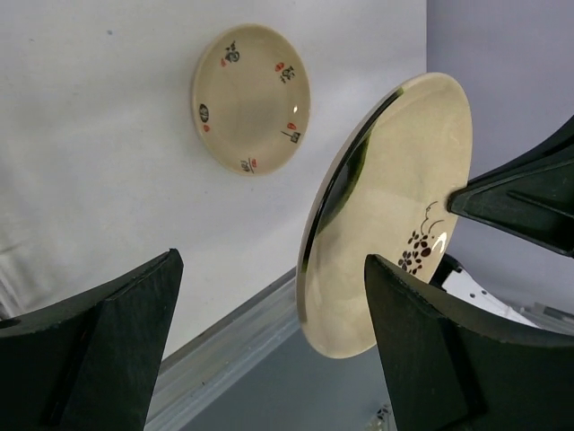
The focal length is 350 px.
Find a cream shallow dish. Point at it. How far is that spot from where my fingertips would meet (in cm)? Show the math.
Where the fingertips would meet: at (271, 259), depth ≈ 14.9 cm
Cream shallow dish: at (389, 181), depth ≈ 19.3 cm
Ahead = object depth − fingertip depth = 19.3 − 14.9 = 4.4 cm
Right of the fingertips ≈ 6.3 cm
Down from the fingertips ≈ -3.7 cm
Total distance = √(ahead² + right² + down²) = √(4.4² + 6.3² + (-3.7)²) = 8.5 cm
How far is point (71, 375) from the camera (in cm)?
7.6
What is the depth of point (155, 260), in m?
0.13
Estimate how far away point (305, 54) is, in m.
0.42
